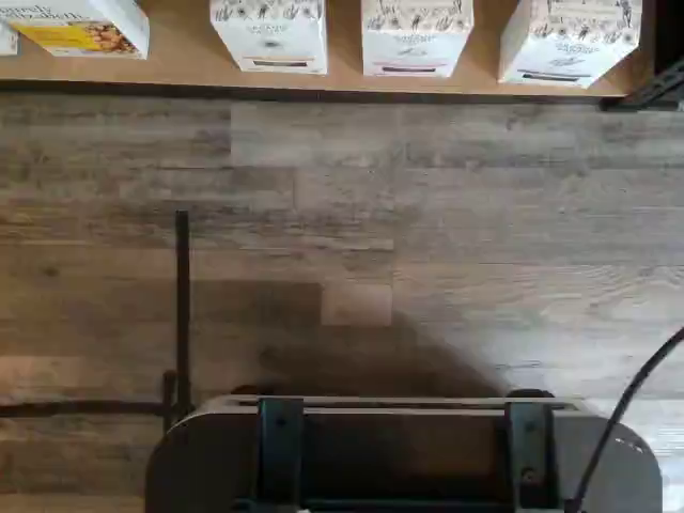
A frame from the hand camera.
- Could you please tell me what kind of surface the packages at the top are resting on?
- A light brown shelf
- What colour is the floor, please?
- The floor is a mix of grey and brown.
- Kindly provide the distance between the surface at (187, 392) and the shelf board at pixel (182, 60).
- 0.479 m
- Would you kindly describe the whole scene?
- The camera looks down at a wood-look plank floor, with several mostly white packages lined up along the top of the view. Part of a dark device with rounded corners fills the bottom, casting a shadow on the floor. A thin dark bar stands out on the left, and a black cable curves in on the right.
- Find the depth of the surface at (278, 197).
- 0.965 m
- How far from the camera would you say the shelf board at pixel (182, 60) is?
- 0.897 m
- Give me the range from the camera to the surface at (468, 290).
- 0.956 m
